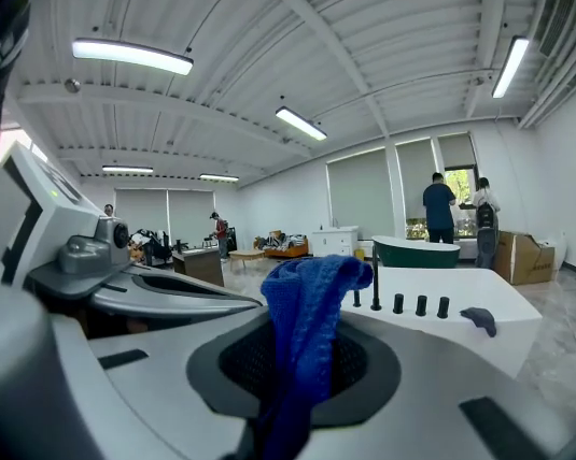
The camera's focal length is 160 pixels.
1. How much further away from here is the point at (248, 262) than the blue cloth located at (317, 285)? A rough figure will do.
About 14 feet.
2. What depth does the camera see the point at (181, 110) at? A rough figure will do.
About 6 feet.
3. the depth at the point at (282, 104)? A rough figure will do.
About 7 feet.
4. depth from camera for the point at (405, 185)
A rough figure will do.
About 10 feet.
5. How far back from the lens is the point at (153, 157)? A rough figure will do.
About 10 feet.
